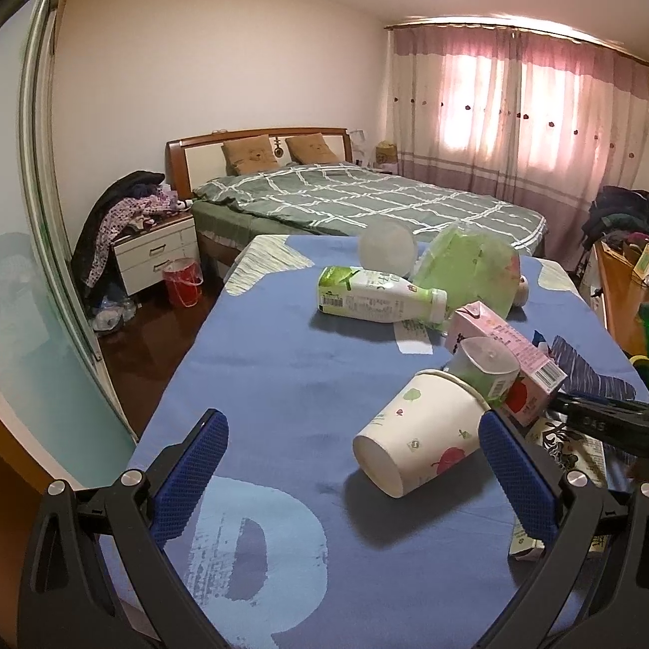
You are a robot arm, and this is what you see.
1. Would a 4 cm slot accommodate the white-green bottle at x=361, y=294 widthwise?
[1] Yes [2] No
[2] No
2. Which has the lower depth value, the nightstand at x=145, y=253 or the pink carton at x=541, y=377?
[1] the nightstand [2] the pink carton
[2] the pink carton
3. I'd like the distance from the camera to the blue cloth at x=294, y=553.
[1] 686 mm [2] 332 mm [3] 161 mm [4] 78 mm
[3] 161 mm
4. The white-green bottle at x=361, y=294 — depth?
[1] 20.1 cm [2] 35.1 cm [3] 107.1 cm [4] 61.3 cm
[2] 35.1 cm
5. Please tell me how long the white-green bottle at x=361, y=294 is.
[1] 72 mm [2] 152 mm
[2] 152 mm
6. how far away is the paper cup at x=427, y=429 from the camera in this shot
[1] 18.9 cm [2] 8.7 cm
[1] 18.9 cm
